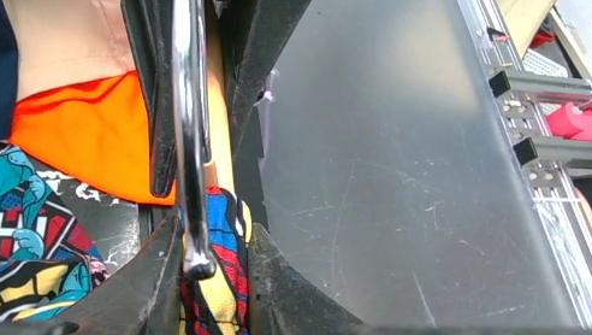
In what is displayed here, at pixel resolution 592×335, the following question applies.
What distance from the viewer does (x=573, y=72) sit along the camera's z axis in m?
2.34

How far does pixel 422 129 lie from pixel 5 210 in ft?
1.64

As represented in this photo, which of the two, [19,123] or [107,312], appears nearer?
[107,312]

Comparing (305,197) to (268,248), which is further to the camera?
(305,197)

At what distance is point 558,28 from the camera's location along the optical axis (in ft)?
7.70

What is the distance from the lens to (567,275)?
0.69m

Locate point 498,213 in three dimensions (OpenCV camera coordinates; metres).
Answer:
(0.249, 0.058, 0.687)

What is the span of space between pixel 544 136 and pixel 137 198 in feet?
1.86

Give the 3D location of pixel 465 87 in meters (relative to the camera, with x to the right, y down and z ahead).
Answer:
(0.234, -0.112, 0.770)

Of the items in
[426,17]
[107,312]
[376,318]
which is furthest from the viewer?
[426,17]

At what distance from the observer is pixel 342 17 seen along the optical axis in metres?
0.72

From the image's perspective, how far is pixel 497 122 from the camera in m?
0.77

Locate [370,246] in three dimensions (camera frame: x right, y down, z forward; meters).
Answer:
(0.077, 0.085, 0.576)

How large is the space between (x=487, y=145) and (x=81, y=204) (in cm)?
53.5

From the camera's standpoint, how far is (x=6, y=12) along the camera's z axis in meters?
0.42

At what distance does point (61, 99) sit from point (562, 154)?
651mm

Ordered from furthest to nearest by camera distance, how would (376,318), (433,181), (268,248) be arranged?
(433,181) → (376,318) → (268,248)

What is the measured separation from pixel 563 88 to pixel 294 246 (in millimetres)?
531

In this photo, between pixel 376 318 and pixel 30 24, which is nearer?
pixel 30 24

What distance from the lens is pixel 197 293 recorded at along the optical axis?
0.11m

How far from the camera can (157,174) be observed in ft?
0.53

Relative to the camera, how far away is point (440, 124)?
2.339 feet

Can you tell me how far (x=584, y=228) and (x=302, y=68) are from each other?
17.18 inches
